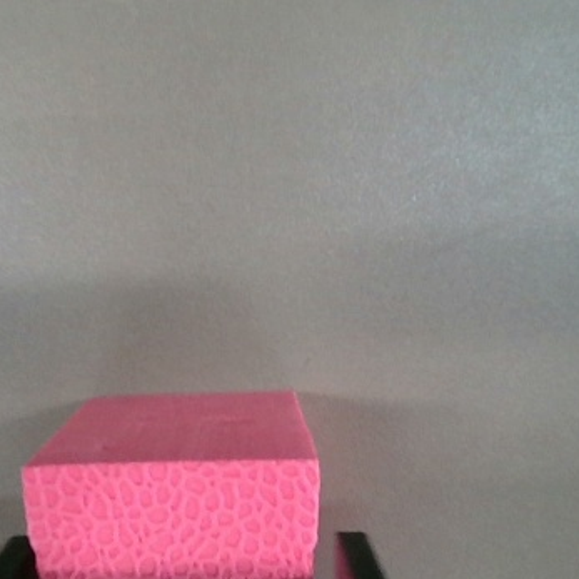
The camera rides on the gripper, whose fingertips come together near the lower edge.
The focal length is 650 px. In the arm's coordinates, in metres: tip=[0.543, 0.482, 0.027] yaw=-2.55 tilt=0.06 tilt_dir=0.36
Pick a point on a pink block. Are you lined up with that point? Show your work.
Pink block: at (172, 506)
Where the gripper would land: (188, 556)
Error right in the image ≈ 0.000 m
Error up in the image ≈ 0.024 m
Image right, in the arm's axes = (cos(yaw), sin(yaw)) = (cos(-2.55), sin(-2.55)) = (-0.830, -0.558)
Image up, in the arm's axes = (-sin(yaw), cos(yaw)) = (0.558, -0.830)
Move = error right * image right + error up * image up = 0.000 * (-0.830, -0.558) + 0.024 * (0.558, -0.830) = (0.013, -0.020) m
New position = tip + move = (0.543, 0.482) + (0.013, -0.020) = (0.556, 0.462) m
Distance to move = sqrt(0.013^2 + (-0.020)^2) = 0.024 m
Lined up (within 0.02 m)? 0.024 >= 0.02, so no
